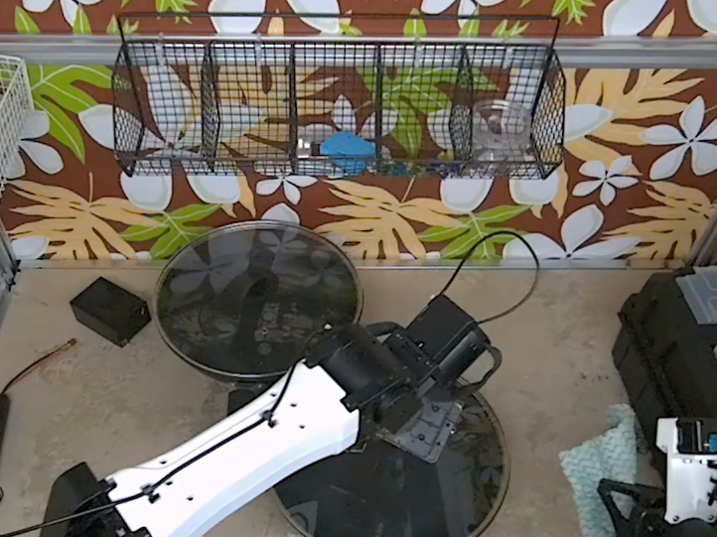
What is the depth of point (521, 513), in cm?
95.1
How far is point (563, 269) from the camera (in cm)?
125.5
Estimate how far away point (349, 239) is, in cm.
124.3
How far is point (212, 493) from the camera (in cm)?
48.5
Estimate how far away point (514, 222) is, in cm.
121.5
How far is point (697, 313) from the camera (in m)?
0.931
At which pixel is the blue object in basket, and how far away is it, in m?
(348, 151), 0.960 m
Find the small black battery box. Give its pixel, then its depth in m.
(116, 315), 1.109 m
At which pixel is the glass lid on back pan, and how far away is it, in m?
(238, 299), 0.954 m
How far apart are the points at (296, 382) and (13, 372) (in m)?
0.705
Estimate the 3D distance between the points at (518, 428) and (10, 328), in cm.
79.7
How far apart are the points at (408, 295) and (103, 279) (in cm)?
49.3
